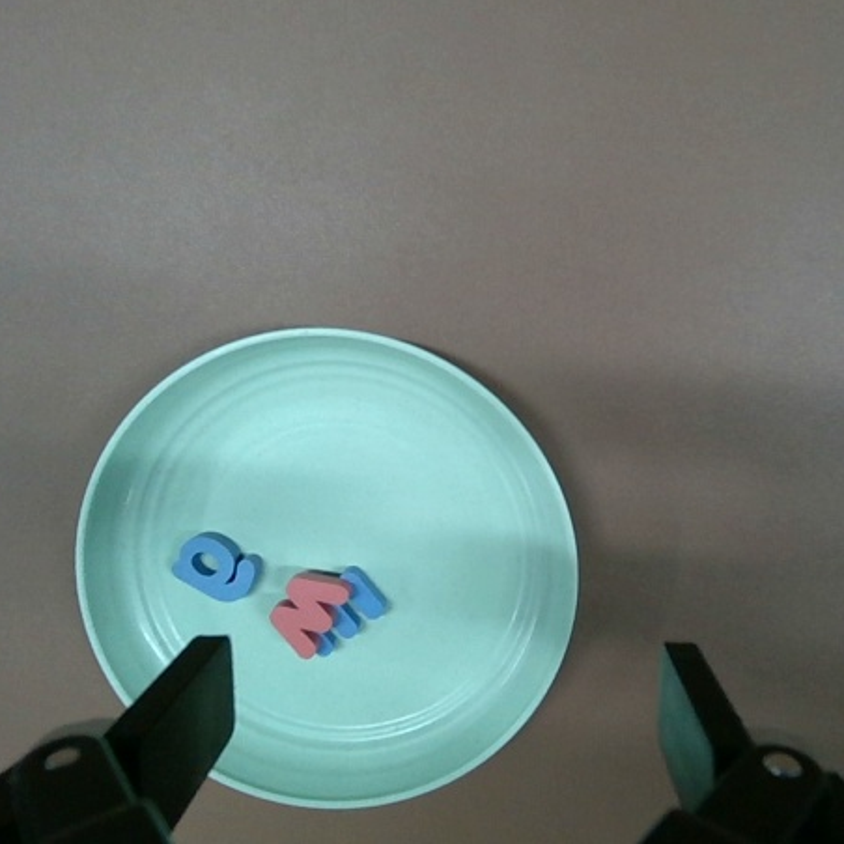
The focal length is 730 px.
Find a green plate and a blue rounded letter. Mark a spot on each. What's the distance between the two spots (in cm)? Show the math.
Green plate: at (450, 434), depth ≈ 29.8 cm
Blue rounded letter: at (215, 564), depth ≈ 30.9 cm
Gap across the image ≈ 11.6 cm
Depth gap = 30.9 - 29.8 = 1.1 cm
Total distance = √(gap across the image² + depth gap²) = √(11.6² + 1.1²) = 11.7 cm
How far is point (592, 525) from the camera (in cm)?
31.2
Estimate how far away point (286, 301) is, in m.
0.30
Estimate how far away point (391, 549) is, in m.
0.31
